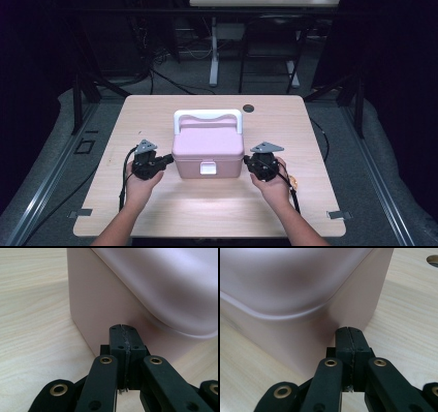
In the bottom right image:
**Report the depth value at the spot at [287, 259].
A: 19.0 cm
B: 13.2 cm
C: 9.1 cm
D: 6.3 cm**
D: 6.3 cm

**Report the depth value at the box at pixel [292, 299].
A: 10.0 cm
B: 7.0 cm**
B: 7.0 cm

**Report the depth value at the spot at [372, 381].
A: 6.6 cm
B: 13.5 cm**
A: 6.6 cm

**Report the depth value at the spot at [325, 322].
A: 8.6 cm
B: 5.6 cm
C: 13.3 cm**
A: 8.6 cm

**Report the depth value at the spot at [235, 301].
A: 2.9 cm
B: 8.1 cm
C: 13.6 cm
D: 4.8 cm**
B: 8.1 cm

